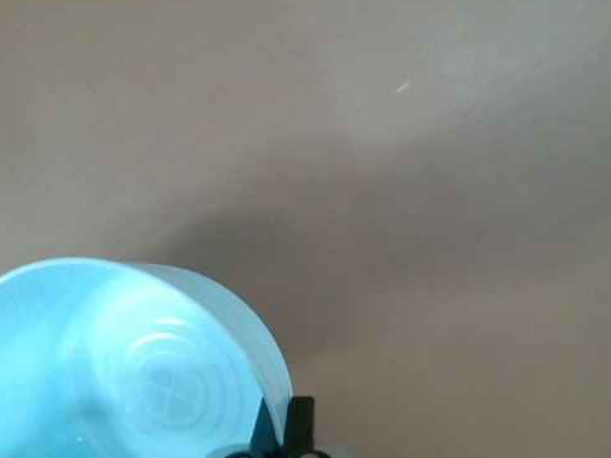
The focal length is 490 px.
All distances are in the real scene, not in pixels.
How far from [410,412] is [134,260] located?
0.24 meters

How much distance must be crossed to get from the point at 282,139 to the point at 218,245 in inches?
3.55

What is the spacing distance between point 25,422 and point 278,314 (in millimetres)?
190

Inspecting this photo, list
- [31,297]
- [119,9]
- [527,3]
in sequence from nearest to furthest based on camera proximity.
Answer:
[31,297], [527,3], [119,9]

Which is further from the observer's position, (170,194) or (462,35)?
(170,194)

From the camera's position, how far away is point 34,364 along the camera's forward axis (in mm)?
193

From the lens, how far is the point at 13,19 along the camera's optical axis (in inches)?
13.74

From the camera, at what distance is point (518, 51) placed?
30.0cm

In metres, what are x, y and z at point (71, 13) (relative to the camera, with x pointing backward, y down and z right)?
(-0.342, -0.149, -0.161)

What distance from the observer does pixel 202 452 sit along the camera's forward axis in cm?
20.1

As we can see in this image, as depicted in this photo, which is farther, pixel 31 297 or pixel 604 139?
pixel 604 139

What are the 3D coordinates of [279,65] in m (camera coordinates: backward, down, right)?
(-0.326, -0.108, -0.017)

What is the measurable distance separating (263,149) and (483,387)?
0.760 feet

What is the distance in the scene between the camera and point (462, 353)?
34.0 centimetres

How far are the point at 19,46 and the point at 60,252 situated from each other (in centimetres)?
15.0

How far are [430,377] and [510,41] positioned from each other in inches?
9.16

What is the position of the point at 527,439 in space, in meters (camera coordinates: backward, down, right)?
(-0.343, 0.155, 0.163)

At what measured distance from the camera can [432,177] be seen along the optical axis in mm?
322

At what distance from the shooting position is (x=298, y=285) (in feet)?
1.15

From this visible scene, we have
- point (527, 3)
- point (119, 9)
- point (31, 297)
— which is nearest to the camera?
point (31, 297)

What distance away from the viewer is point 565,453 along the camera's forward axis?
0.34 meters

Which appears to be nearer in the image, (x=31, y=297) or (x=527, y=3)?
(x=31, y=297)

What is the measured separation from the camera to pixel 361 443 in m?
0.36
